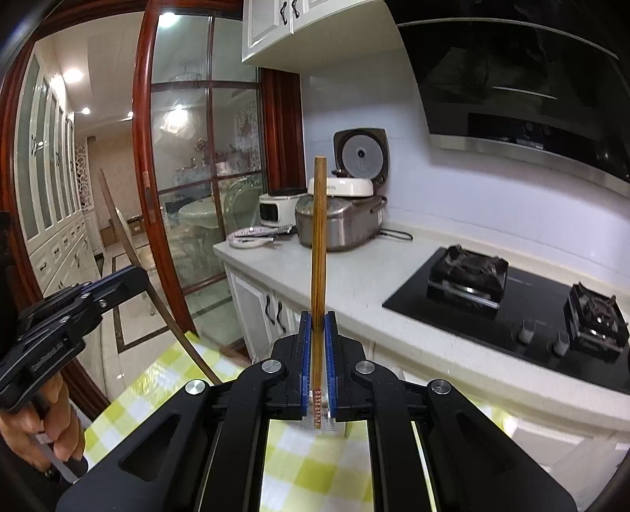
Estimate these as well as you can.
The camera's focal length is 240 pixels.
The additional distance from the camera to point (162, 347), beyond point (431, 77), is 37.3 inches.
The range from the camera to point (243, 96) is 40.0 inches.
Point (180, 271) sits 40.9 inches from the camera.
Looking at point (141, 358) and point (477, 353), what sits nearer the lens is point (477, 353).
Point (275, 133) is at a depth of 46.2 inches.
